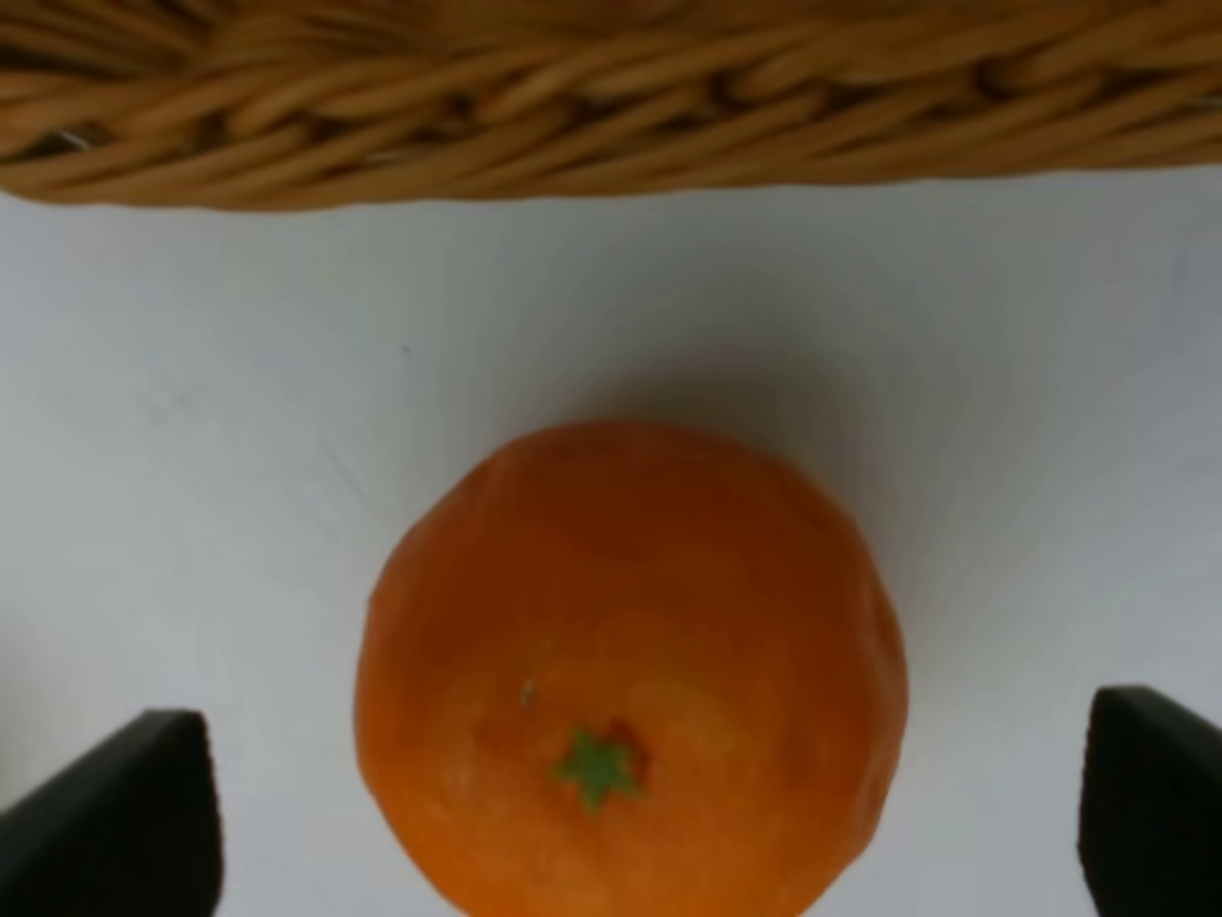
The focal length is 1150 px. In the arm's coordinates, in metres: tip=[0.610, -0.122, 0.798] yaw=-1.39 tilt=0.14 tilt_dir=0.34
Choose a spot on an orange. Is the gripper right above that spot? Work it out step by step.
Orange: at (629, 671)
Spot straight below the gripper: (650, 691)
Gap right in the image ≈ -0.003 m
Gap up in the image ≈ 0.003 m
Image right, in the arm's axes = (cos(yaw), sin(yaw)) = (cos(-1.39), sin(-1.39)) = (0.180, -0.984)
Image up, in the arm's axes = (-sin(yaw), cos(yaw)) = (0.984, 0.180)
Move = gap right × image right + gap up × image up = -0.003 × (0.180, -0.984) + 0.003 × (0.984, 0.180) = (0.002, 0.003) m
Goal = tip + move = (0.610, -0.122) + (0.002, 0.003) = (0.612, -0.119) m
Length of the move = √(0.002² + 0.003²) = 0.004 m
Lined up (within 0.02 m)? 0.004 < 0.02, so yes
